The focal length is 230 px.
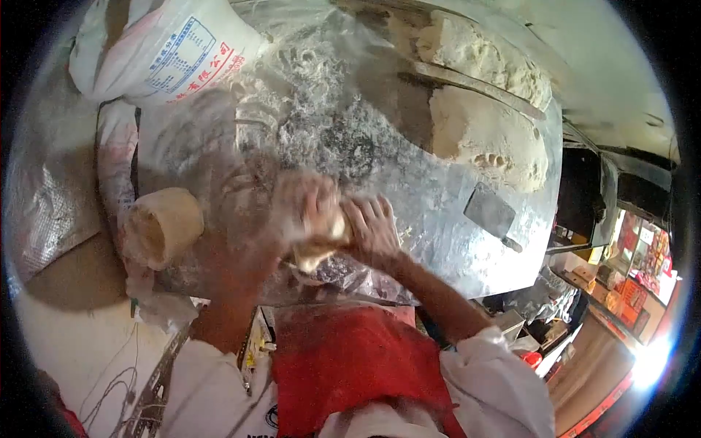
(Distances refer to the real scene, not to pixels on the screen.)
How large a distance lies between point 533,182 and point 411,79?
0.413 m

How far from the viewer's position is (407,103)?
436mm

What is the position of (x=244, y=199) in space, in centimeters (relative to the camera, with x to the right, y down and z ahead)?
(-21.8, -5.0, 45.4)

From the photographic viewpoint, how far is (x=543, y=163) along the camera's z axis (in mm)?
406

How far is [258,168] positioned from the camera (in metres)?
0.439

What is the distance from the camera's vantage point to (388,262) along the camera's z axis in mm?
401

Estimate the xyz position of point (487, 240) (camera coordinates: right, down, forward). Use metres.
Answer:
(0.411, 0.051, 0.549)

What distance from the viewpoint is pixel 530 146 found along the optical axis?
0.373 meters

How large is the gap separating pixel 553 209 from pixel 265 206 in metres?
0.959

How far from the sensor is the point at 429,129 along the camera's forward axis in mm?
457

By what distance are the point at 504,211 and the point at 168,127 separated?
0.917 meters

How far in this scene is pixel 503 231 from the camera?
21.22 inches

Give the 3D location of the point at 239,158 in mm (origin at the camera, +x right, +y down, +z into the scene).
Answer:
(-225, -136, 428)

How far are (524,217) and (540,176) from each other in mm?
181

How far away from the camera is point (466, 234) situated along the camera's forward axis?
53.8 cm

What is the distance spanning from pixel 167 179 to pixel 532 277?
3.979 feet

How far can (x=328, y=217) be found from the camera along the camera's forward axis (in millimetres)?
387
